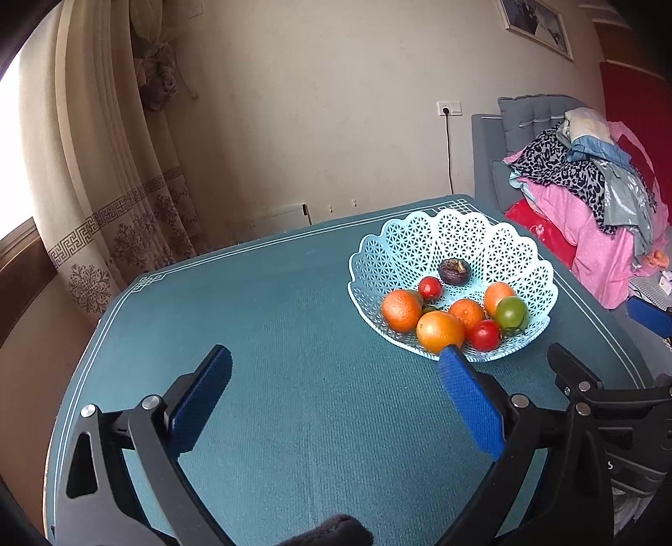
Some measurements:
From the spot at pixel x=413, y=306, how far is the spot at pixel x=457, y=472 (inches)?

approximately 5.8 inches

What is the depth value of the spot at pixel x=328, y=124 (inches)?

approximately 47.0 inches

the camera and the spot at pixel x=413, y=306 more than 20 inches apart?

no

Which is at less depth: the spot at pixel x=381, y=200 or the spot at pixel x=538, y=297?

the spot at pixel x=538, y=297

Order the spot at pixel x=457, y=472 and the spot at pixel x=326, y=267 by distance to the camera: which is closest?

the spot at pixel x=457, y=472

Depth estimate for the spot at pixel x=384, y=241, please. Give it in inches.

approximately 12.2 inches

